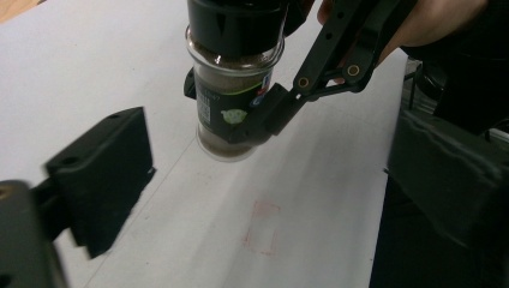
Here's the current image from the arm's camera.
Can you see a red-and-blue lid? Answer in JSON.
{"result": false}
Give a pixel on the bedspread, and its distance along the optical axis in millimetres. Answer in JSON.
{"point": null, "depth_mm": null}
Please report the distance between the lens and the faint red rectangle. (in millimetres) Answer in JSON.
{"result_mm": 228}
